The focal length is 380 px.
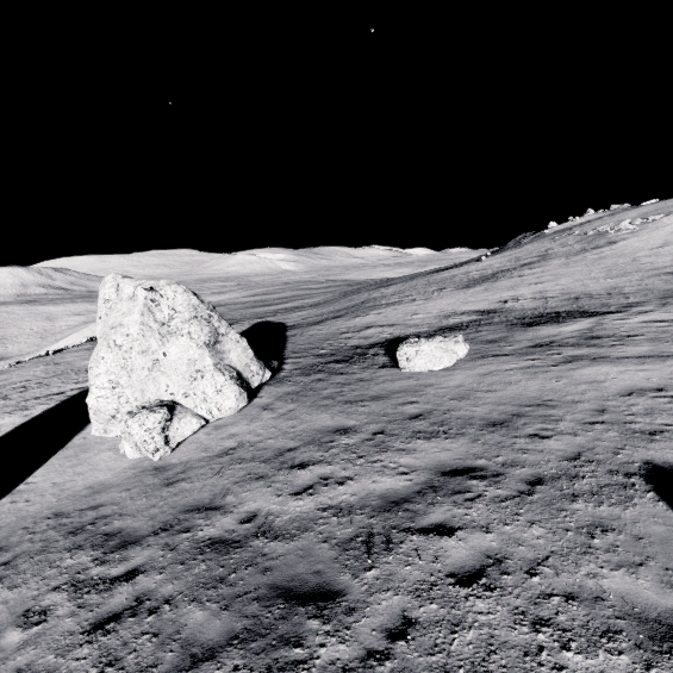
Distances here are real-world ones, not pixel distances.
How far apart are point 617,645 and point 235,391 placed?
1187 cm

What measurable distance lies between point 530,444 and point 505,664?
17.4 ft

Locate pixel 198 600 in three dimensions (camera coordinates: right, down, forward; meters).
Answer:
(-2.21, 4.23, 5.89)

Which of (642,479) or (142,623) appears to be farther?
(642,479)

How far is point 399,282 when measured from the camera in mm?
55035

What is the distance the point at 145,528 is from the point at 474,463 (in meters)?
7.54

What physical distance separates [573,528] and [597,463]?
2.23 metres

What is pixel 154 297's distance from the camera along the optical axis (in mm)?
14166

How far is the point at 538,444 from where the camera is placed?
8.68 meters

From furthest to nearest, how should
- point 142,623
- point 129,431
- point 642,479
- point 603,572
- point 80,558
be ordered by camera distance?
point 129,431
point 80,558
point 642,479
point 142,623
point 603,572

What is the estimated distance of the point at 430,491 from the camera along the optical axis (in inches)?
300

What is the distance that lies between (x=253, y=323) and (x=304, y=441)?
37151 mm

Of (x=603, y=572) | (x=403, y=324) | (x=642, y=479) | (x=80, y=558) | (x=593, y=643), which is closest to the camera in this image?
(x=593, y=643)

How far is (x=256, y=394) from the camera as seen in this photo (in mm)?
16125

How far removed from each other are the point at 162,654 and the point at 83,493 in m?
8.13

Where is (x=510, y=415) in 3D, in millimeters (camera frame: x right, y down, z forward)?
(4728, 2169, 10363)

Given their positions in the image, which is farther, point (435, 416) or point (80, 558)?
point (435, 416)

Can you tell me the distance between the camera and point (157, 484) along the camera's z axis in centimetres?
1065

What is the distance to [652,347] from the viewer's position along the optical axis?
545 inches

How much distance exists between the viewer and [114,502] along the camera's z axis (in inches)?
402

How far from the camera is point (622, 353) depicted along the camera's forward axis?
13701 millimetres

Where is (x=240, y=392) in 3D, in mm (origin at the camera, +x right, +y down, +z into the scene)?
(-3583, 2108, 13997)

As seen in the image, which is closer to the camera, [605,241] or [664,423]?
[664,423]
